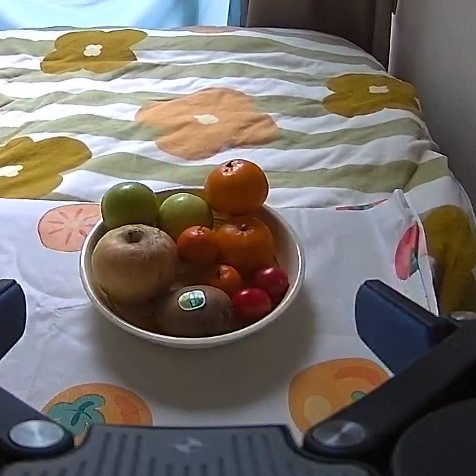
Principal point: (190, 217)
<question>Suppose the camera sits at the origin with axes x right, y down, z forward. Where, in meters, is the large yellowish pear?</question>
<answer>(-0.040, 0.077, 0.404)</answer>
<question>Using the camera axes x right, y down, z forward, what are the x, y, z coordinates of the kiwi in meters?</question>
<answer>(0.007, 0.109, 0.384)</answer>
